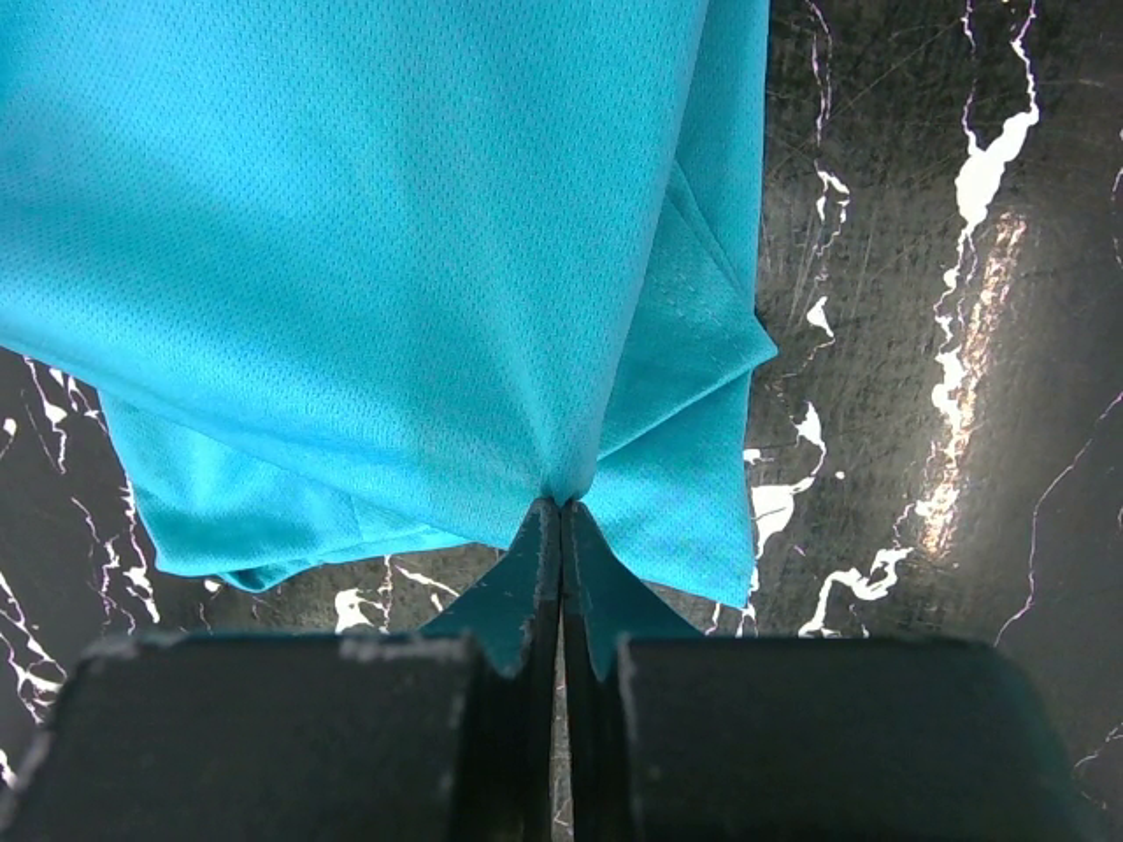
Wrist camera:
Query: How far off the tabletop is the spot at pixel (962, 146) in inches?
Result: 0.0 inches.
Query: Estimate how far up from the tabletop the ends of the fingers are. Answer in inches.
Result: 2.7 inches.
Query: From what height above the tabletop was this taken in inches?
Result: 7.7 inches.
